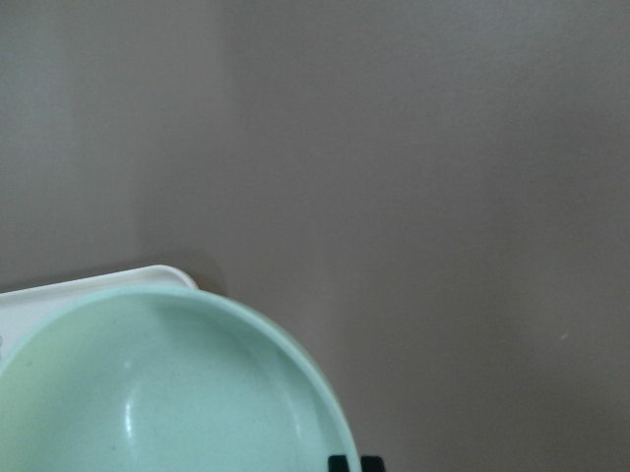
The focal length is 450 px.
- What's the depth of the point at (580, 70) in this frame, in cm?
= 26.8
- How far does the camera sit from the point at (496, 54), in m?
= 0.282
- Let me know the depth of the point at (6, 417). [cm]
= 18.8
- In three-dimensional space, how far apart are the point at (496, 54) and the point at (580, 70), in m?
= 0.049
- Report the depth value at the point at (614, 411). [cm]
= 26.3
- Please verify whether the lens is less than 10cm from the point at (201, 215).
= No
